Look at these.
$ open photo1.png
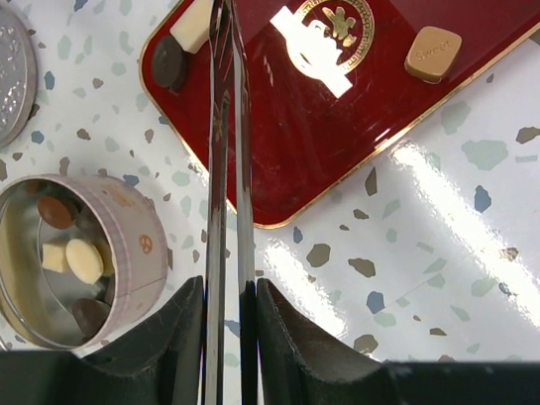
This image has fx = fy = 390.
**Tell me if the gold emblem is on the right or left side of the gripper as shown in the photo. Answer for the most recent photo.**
right

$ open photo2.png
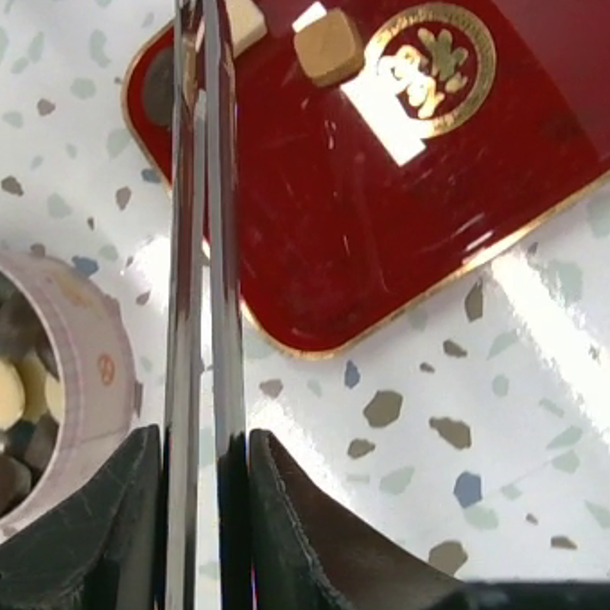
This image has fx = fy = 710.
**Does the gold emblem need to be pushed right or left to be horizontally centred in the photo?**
left

